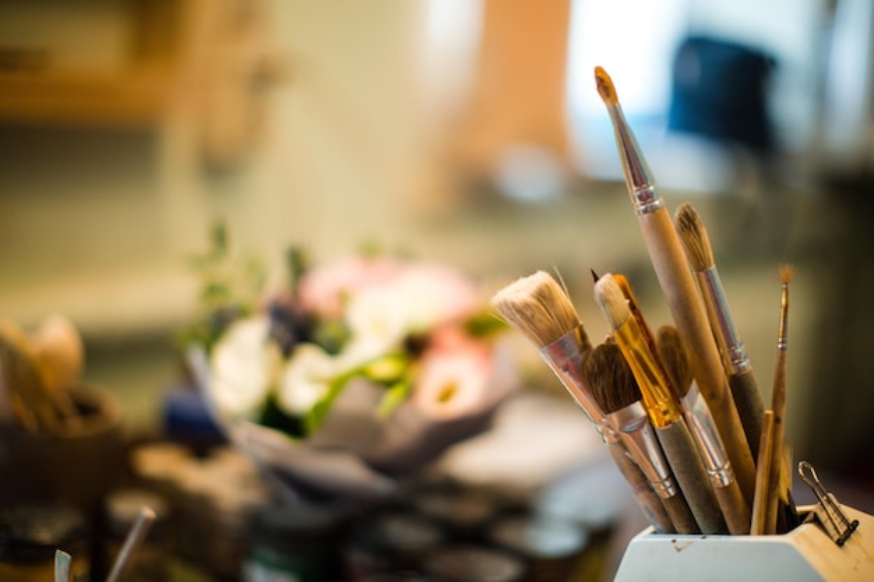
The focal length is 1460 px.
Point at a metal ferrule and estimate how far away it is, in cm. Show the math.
Location: (647, 373)
Endpoints: (624, 321), (669, 423)
Apparent size = sqrt((669 - 624)**2 + (423 - 321)**2) = 111 px
Real size ~ 5.1 cm
Depth = focal length * real size / apparent size = 1460 * 5.1 / 111 = 67.1 cm
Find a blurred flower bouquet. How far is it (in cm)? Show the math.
Location: (345, 366)
Endpoints: (186, 344), (515, 383)
Apparent size = sqrt((515 - 186)**2 + (383 - 344)**2) = 331 px
Real size ~ 22.1 cm
Depth = focal length * real size / apparent size = 1460 * 22.1 / 331 = 97.5 cm
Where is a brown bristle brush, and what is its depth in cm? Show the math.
Location: (679, 285)
Endpoints: (599, 67), (750, 498)
Apparent size = sqrt((750 - 599)**2 + (498 - 67)**2) = 457 px
Real size ~ 21.1 cm
Depth = focal length * real size / apparent size = 1460 * 21.1 / 457 = 67.4 cm
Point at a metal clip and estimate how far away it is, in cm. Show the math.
Location: (828, 507)
Endpoints: (802, 461), (846, 539)
Apparent size = sqrt((846 - 802)**2 + (539 - 461)**2) = 90 px
Real size ~ 4.2 cm
Depth = focal length * real size / apparent size = 1460 * 4.2 / 90 = 68.1 cm
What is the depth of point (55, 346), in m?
0.965
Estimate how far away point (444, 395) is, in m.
0.970
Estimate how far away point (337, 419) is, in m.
0.924
